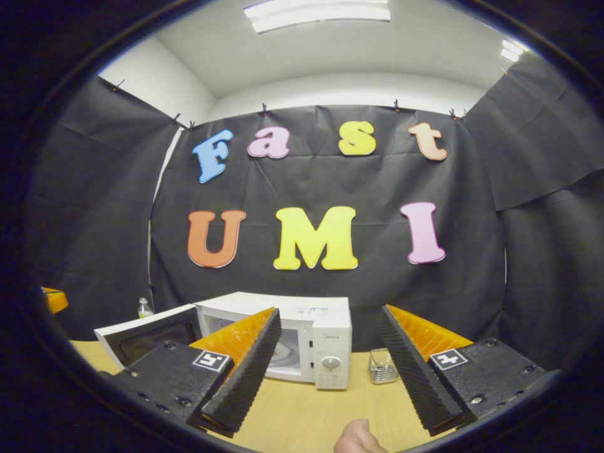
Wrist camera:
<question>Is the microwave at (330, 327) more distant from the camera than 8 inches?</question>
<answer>yes</answer>
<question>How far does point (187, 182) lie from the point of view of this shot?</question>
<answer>about 39.5 inches</answer>
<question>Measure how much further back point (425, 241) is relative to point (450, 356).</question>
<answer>about 26.8 inches</answer>
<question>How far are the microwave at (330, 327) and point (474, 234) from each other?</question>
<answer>about 32.5 inches</answer>
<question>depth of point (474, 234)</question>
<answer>about 26.9 inches</answer>
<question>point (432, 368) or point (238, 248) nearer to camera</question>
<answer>point (432, 368)</answer>
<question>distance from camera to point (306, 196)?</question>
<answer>about 35.8 inches</answer>
